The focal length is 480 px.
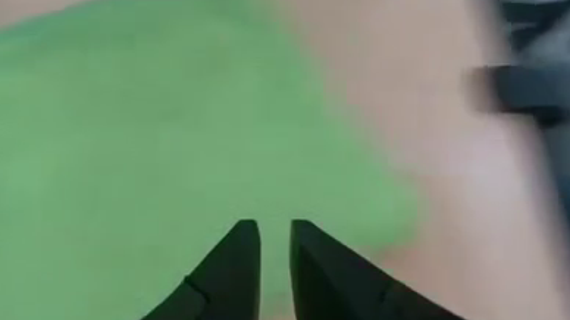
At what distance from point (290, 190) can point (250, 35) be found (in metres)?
0.084

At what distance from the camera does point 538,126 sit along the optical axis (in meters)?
0.266

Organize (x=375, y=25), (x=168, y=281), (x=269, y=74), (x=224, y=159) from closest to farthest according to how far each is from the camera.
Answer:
(x=168, y=281)
(x=224, y=159)
(x=269, y=74)
(x=375, y=25)

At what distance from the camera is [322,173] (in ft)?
0.718

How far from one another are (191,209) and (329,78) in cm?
9.9

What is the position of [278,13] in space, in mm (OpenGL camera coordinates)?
(-4, 77, -252)

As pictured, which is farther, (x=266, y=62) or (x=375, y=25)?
(x=375, y=25)

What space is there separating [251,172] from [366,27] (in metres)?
0.112

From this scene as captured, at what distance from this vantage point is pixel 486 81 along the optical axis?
26.6 cm

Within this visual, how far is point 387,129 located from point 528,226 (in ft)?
0.261

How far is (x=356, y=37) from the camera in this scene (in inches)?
10.23

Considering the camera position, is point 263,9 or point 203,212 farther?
point 263,9

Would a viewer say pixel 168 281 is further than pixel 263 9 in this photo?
No

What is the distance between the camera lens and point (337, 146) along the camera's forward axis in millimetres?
227

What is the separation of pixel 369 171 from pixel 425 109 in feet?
0.167

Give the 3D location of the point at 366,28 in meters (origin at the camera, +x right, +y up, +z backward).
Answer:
(0.043, 0.071, -0.264)

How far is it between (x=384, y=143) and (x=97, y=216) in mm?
136

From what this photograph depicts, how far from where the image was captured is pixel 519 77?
0.880 ft

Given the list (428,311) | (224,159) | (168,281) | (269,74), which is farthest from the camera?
(269,74)

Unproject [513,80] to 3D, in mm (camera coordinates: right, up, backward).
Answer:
(120, 43, -266)

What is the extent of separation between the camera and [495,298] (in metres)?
0.216

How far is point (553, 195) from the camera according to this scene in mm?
248

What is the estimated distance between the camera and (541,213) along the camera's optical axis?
9.53 inches
